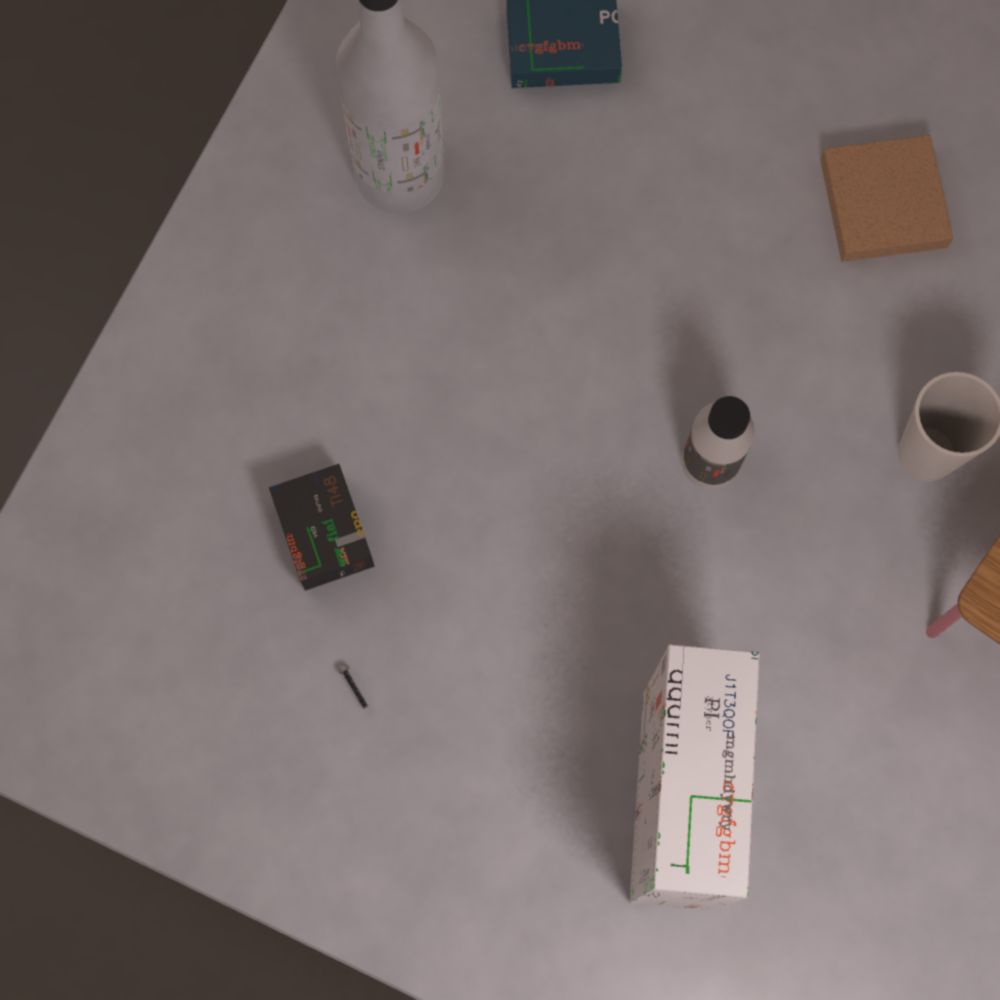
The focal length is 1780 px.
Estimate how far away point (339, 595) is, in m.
1.41
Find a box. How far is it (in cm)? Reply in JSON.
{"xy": [563, 42], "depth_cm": 150.8}
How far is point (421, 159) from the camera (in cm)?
141.3
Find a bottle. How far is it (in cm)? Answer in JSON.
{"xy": [718, 443], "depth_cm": 133.9}
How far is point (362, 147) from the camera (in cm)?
139.5
